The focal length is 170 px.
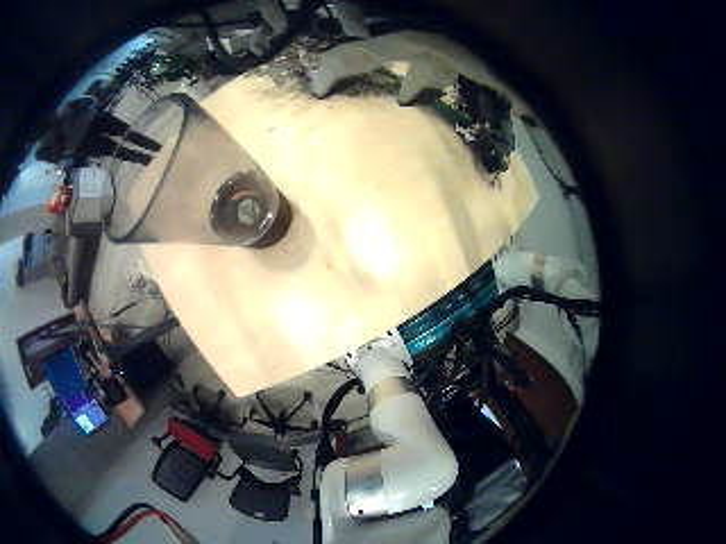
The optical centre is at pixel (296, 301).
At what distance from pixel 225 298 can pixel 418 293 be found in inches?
15.55

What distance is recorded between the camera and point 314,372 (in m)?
1.224

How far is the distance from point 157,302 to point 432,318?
6.090ft

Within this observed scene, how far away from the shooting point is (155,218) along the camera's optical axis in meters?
0.076

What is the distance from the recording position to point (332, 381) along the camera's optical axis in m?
1.223

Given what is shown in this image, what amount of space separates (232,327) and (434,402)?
2.289 ft

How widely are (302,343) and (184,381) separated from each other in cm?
191.3

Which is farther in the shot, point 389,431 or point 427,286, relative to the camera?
point 427,286

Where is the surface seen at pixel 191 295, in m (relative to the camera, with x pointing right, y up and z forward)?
(-0.251, 0.014, 0.370)

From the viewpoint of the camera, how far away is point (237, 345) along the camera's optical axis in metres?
0.381

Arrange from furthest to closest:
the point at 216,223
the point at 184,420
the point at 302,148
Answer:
the point at 184,420 > the point at 302,148 > the point at 216,223

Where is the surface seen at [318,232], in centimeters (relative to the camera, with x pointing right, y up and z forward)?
(4.1, 12.4, 28.8)

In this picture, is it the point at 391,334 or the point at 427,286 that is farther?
the point at 391,334

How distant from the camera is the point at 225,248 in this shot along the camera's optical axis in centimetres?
32.5

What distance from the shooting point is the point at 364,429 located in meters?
1.347

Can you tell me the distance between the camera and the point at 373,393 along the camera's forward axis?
0.256 metres

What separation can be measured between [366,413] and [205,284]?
164.4 cm

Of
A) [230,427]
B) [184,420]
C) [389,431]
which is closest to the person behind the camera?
[389,431]

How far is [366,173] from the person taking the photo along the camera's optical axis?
0.800ft

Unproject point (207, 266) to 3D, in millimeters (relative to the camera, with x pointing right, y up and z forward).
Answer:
(-194, 77, 342)

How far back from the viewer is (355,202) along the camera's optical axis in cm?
26.3

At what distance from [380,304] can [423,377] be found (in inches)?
12.28

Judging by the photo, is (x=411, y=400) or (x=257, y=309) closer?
(x=411, y=400)
